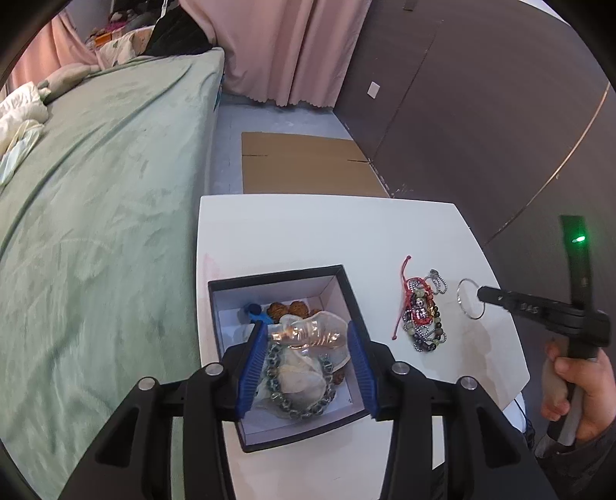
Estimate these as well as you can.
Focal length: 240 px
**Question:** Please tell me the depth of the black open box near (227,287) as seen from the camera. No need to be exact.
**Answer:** Approx. 16 centimetres.

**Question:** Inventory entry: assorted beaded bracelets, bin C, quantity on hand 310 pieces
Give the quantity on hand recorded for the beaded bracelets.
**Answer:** 310 pieces

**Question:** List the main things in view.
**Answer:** bed, curtain, cardboard, table, open box, bracelets, metal ring, hand-held device

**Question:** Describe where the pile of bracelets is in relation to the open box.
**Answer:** The pile of bracelets is on the white table, to the right of the open box.

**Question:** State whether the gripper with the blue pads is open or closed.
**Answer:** open

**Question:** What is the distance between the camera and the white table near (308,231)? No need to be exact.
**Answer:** Approx. 27 centimetres.

